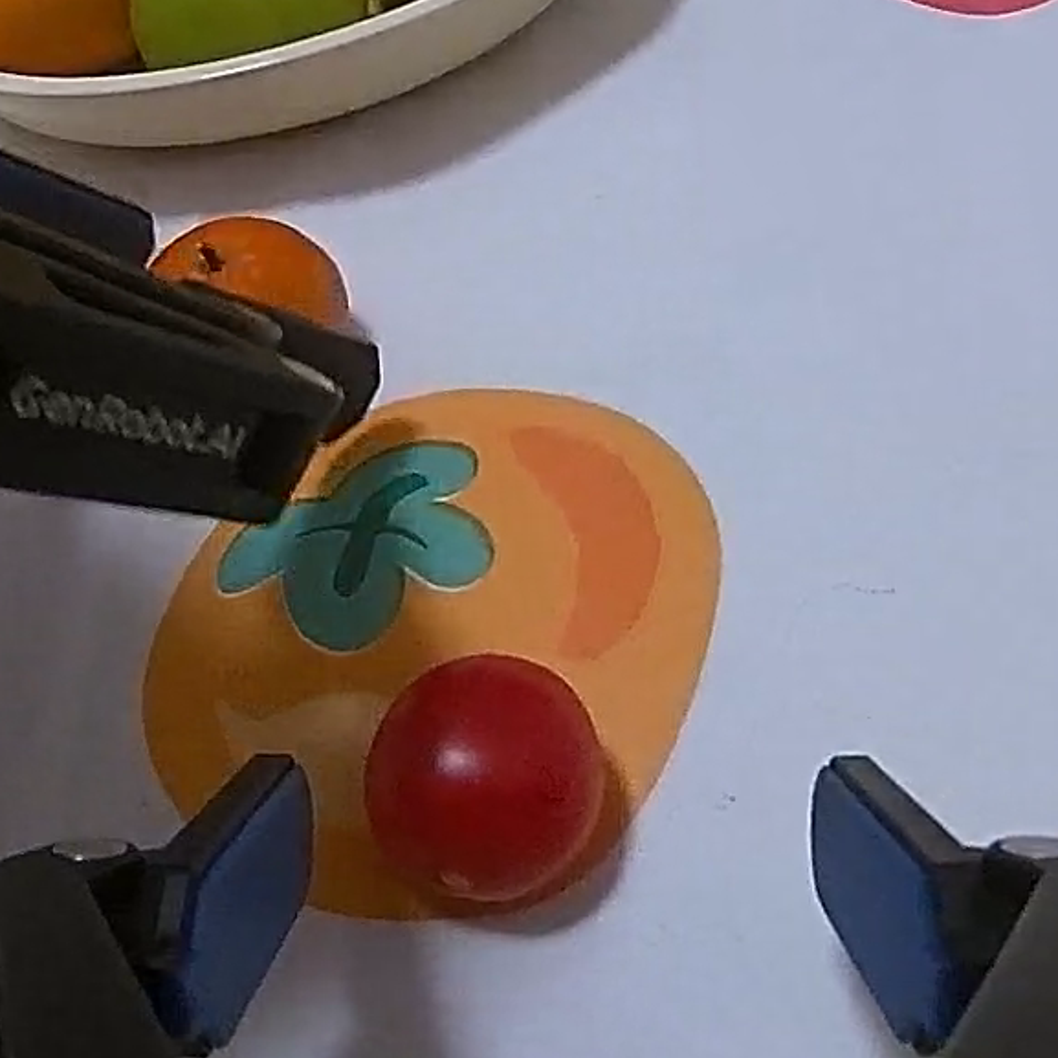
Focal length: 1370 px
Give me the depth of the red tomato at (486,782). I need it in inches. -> 6.7 inches
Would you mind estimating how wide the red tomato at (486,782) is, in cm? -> 3.4 centimeters
